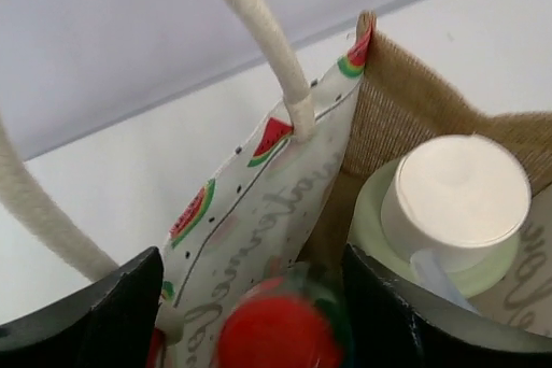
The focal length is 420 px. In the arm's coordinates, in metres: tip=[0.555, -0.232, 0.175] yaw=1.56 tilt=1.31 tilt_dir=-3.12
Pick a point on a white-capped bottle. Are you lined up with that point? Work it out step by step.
White-capped bottle: pixel (457, 203)
Going straight down, the gripper lands at: (284, 323)
Gap right in the picture ≈ 0.072 m
Gap up in the picture ≈ 0.015 m
Picture right, in the arm's axes = (cos(yaw), sin(yaw)) = (cos(1.56), sin(1.56)) = (0.011, 1.000)
Picture up, in the arm's axes = (-sin(yaw), cos(yaw)) = (-1.000, 0.011)
Move = gap right × picture right + gap up × picture up = 0.072 × (0.011, 1.000) + 0.015 × (-1.000, 0.011) = (-0.014, 0.072) m
Goal = tip + move = (0.555, -0.232) + (-0.014, 0.072) = (0.541, -0.160) m
Length of the move = √((-0.014)² + 0.072²) = 0.073 m
Lined up (within 0.02 m)? 0.073 ≥ 0.02, so no
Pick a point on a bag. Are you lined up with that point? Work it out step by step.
Bag: pixel (393, 107)
Going straight down, the gripper lands at: (284, 323)
Gap right in the picture ≈ 0.066 m
Gap up in the picture ≈ 0.085 m
Picture right, in the arm's axes = (cos(yaw), sin(yaw)) = (cos(1.56), sin(1.56)) = (0.011, 1.000)
Picture up, in the arm's axes = (-sin(yaw), cos(yaw)) = (-1.000, 0.011)
Move = gap right × picture right + gap up × picture up = 0.066 × (0.011, 1.000) + 0.085 × (-1.000, 0.011) = (-0.084, 0.067) m
Goal = tip + move = (0.555, -0.232) + (-0.084, 0.067) = (0.471, -0.165) m
Length of the move = √((-0.084)² + 0.067²) = 0.107 m
Lined up (within 0.02 m)? 0.107 ≥ 0.02, so no
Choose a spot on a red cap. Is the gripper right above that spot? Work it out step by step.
Red cap: pixel (280, 359)
Going straight down, the gripper lands at: (284, 323)
Gap right in the picture ≈ 0.010 m
Gap up in the picture ≈ -0.036 m
Picture right, in the arm's axes = (cos(yaw), sin(yaw)) = (cos(1.56), sin(1.56)) = (0.011, 1.000)
Picture up, in the arm's axes = (-sin(yaw), cos(yaw)) = (-1.000, 0.011)
Move = gap right × picture right + gap up × picture up = 0.010 × (0.011, 1.000) + (-0.036) × (-1.000, 0.011) = (0.036, 0.010) m
Goal = tip + move = (0.555, -0.232) + (0.036, 0.010) = (0.591, -0.222) m
Length of the move = √(0.036² + 0.010²) = 0.037 m
Lined up (within 0.02 m)? 0.037 ≥ 0.02, so no
